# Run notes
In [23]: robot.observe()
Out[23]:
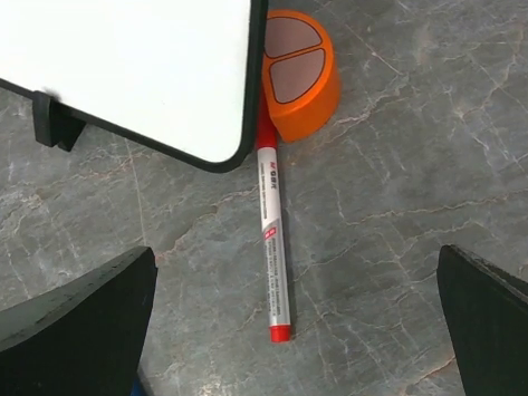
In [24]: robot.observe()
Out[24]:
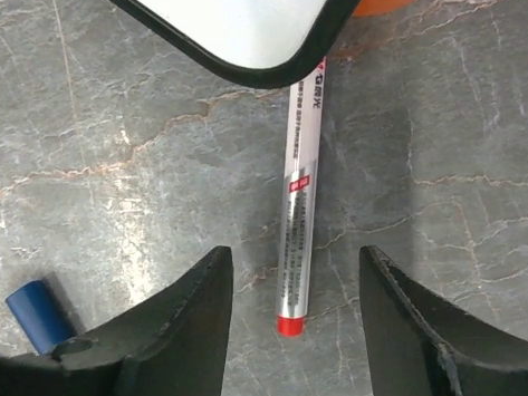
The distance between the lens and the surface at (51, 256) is 173 mm.
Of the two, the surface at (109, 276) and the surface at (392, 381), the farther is the surface at (109, 276).
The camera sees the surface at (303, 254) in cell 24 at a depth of 160 mm.
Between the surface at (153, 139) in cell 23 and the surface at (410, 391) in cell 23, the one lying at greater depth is the surface at (153, 139) in cell 23.
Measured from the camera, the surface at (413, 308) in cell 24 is 93 mm away.
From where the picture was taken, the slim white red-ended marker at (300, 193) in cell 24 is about 153 mm away.
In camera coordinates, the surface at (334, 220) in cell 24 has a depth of 161 mm.
